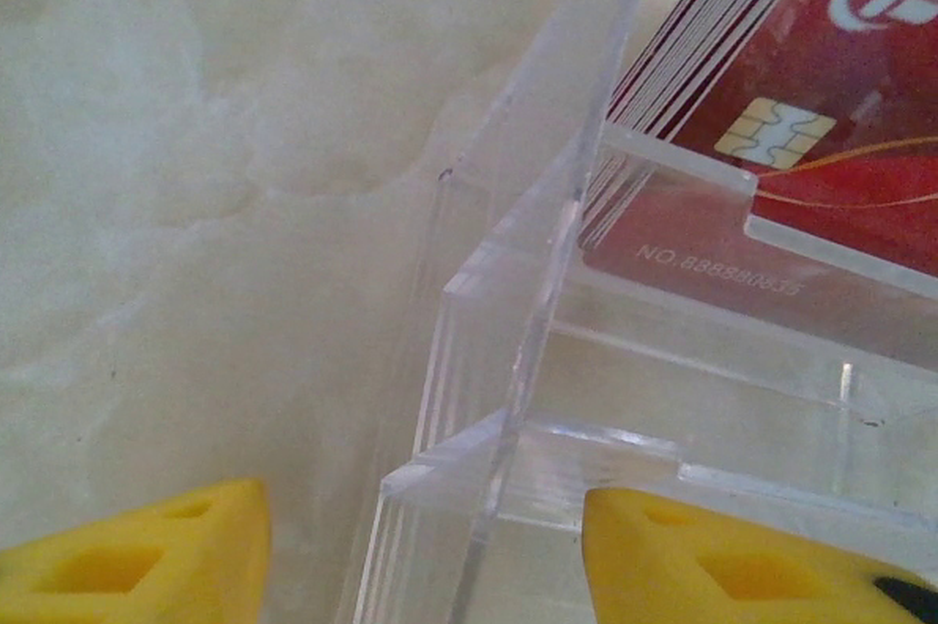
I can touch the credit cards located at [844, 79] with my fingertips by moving 4.8 cm to the right, 6.2 cm up and 0.5 cm forward.
